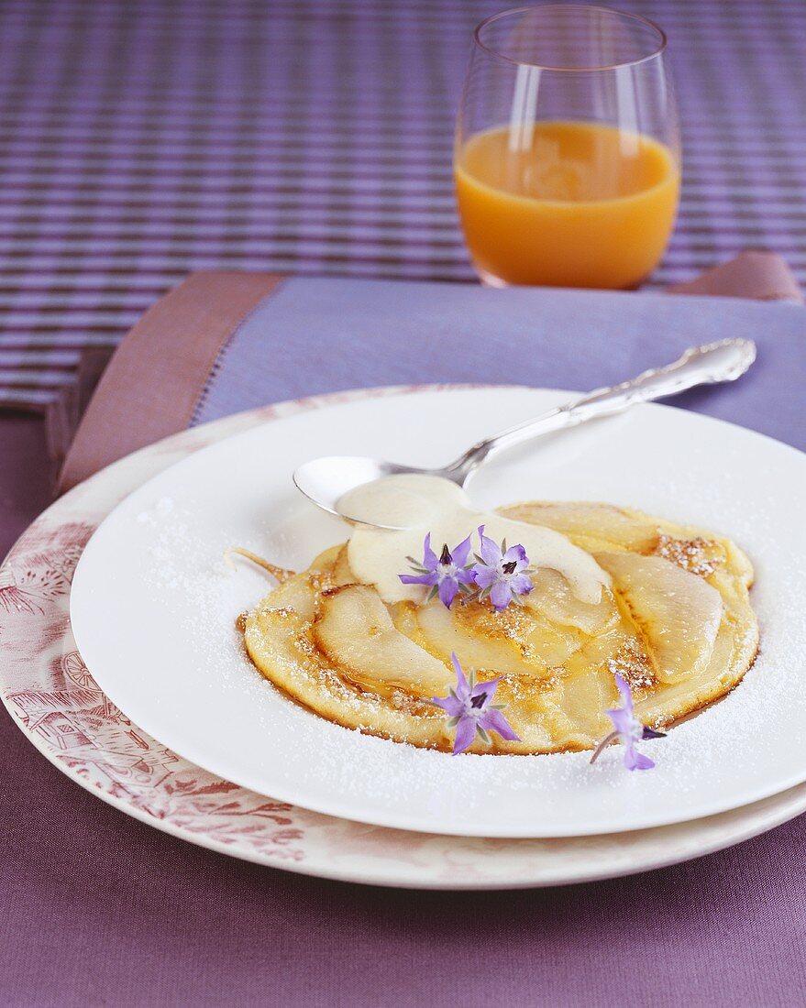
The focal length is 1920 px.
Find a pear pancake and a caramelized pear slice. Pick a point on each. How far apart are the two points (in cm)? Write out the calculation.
Pear pancake: pixel (523, 643), depth ≈ 52.5 cm
Caramelized pear slice: pixel (588, 523), depth ≈ 58.3 cm
Difference in the image plane ≈ 4.0 cm
Depth difference = 58.3 - 52.5 = 5.8 cm
Straight-line distance = sqrt(difference in the image plane^2 + depth difference^2) = sqrt(4.0^2 + 5.8^2) = 7.0 cm
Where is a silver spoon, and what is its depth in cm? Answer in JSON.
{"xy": [576, 412], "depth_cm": 63.2}
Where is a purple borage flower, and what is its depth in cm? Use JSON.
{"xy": [473, 711], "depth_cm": 48.7}
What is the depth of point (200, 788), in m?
0.48
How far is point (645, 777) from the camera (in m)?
0.47
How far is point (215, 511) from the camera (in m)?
0.59
